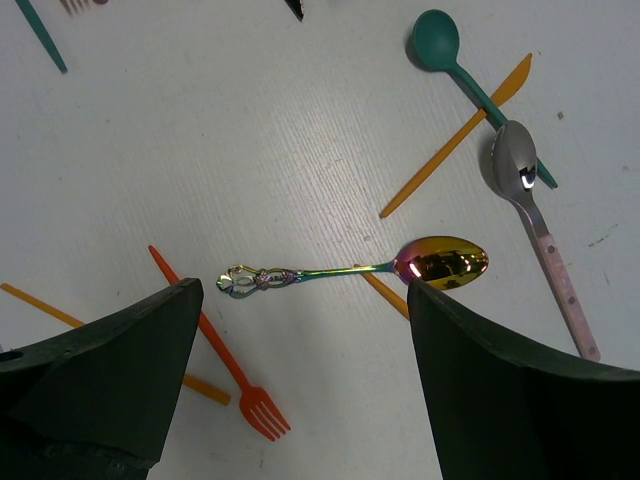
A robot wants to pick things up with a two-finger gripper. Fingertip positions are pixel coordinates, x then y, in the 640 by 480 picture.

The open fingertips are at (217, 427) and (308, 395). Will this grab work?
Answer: Yes

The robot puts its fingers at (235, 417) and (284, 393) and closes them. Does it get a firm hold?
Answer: Yes

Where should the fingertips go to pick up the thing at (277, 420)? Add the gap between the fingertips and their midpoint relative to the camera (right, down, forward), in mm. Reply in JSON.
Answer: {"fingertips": [[234, 423], [286, 393]], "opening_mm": 45, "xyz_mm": [-46, 125, 300]}

